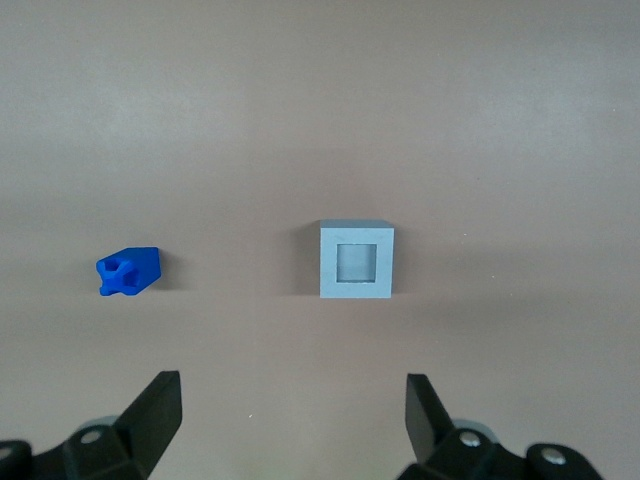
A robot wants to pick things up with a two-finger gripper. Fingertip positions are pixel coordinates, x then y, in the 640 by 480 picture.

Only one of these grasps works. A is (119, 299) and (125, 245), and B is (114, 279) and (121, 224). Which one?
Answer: A

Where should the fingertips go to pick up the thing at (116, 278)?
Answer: [[118, 246], [129, 297]]

